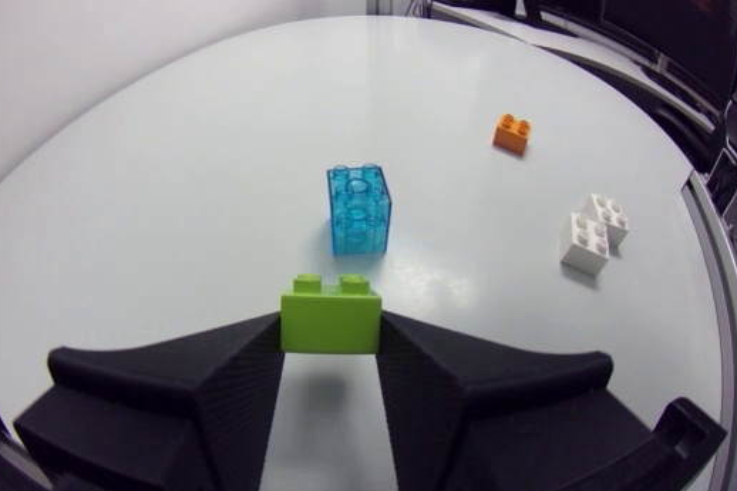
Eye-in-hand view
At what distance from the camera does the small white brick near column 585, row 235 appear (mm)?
That's 156 mm.
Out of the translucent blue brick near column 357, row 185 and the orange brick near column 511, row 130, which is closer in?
Closer: the translucent blue brick
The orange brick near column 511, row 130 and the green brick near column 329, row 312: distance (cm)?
About 24.6 cm apart.
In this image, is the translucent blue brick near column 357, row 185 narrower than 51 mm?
Yes.
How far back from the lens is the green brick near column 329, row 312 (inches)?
Somewhere near 4.0 in.
